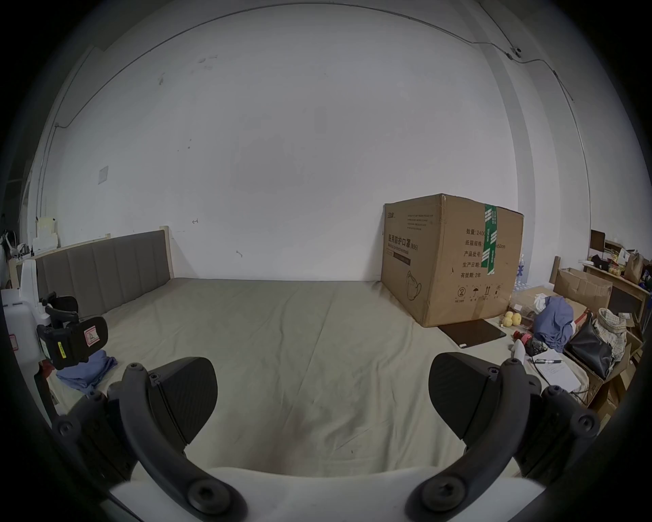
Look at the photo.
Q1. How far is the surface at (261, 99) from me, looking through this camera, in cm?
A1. 94.3 cm

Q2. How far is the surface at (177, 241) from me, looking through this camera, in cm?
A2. 111.5 cm

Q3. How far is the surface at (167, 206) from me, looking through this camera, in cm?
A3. 105.2 cm

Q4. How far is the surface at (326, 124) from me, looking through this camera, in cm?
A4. 101.6 cm

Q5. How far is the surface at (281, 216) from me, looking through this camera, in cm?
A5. 113.5 cm

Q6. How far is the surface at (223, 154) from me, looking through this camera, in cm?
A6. 101.8 cm

